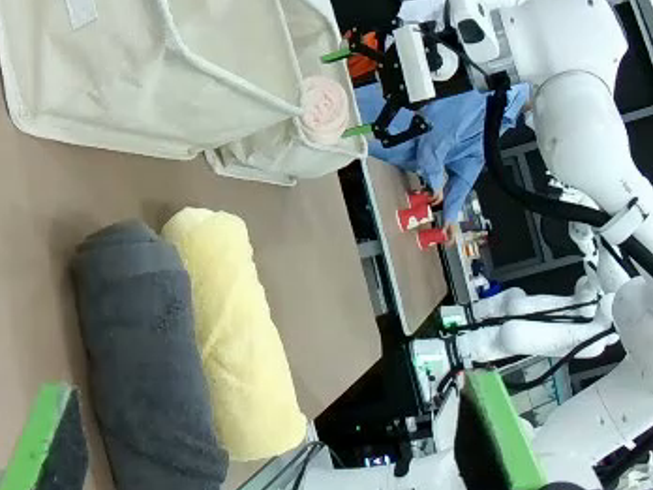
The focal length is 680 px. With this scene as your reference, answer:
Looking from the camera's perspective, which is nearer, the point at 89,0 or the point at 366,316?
the point at 89,0

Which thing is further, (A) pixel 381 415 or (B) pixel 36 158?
(A) pixel 381 415

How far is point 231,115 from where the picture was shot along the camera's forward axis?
0.558m

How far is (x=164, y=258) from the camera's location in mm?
449

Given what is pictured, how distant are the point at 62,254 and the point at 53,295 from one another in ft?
0.115

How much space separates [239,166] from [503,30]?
0.330 m

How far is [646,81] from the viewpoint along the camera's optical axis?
12.601 feet

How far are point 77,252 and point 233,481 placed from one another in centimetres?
27.3

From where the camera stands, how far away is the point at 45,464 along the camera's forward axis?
10.8cm

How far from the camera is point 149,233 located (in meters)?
0.455

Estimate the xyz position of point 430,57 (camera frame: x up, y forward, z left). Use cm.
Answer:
(18.9, 66.9, -10.8)

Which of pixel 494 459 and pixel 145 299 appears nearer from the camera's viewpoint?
pixel 494 459

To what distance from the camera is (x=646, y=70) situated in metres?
3.831

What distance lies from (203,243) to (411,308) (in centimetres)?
169.2

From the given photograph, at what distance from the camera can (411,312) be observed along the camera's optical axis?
222.3 centimetres

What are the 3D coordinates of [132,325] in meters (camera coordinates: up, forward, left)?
(-0.053, 0.426, 0.125)

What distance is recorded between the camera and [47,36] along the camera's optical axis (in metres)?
0.422

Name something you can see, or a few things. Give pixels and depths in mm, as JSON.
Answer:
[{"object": "dark grey towel", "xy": [149, 376], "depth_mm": 424}, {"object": "pale yellow towel", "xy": [235, 336], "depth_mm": 560}]
